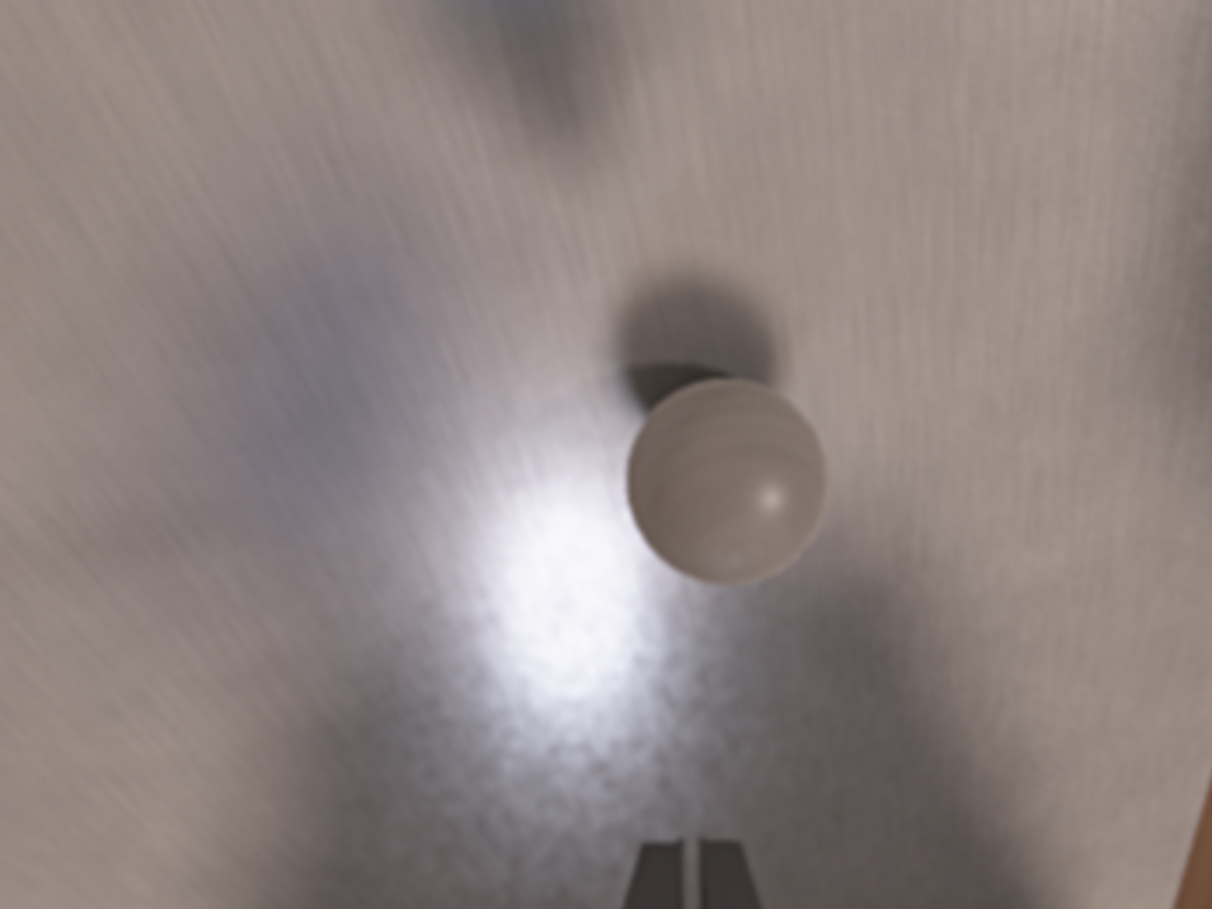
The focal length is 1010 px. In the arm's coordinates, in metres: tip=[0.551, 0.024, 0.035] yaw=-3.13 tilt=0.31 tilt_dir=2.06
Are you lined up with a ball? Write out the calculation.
Ball: pixel (726, 482)
Where the gripper would land: (614, 374)
Gap right in the image ≈ 0.018 m
Gap up in the image ≈ 0.001 m
Image right, in the arm's axes = (cos(yaw), sin(yaw)) = (cos(-3.13), sin(-3.13)) = (-1.000, -0.012)
Image up, in the arm's axes = (-sin(yaw), cos(yaw)) = (0.012, -1.000)
Move = gap right × image right + gap up × image up = 0.018 × (-1.000, -0.012) + 0.001 × (0.012, -1.000) = (-0.018, -0.001) m
New position = tip + move = (0.551, 0.024) + (-0.018, -0.001) = (0.533, 0.023) m
Distance to move = √((-0.018)² + (-0.001)²) = 0.018 m
Lined up (within 0.02 m)? 0.018 < 0.02, so yes
